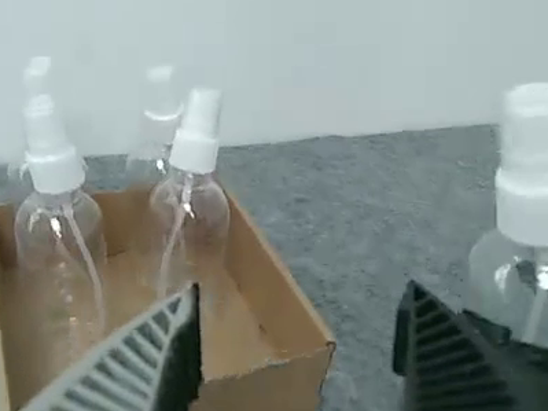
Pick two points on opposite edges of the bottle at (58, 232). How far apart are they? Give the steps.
Physical span ≈ 4.6 cm
Opposite edges: (15, 237), (102, 229)
Span in pixels = √((102 − 15)² + (237 − 229)²) = 87 px
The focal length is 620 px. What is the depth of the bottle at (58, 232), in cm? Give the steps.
Depth = focal length × physical span / span in pixels = 620 × 4.6 / 87 = 32.8 cm
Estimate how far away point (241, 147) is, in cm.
59.0
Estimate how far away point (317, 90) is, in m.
0.640
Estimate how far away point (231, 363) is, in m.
0.382
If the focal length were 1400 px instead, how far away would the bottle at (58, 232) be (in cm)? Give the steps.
Depth = focal length × physical span / span in pixels = 1400 × 4.6 / 87 = 74.0 cm
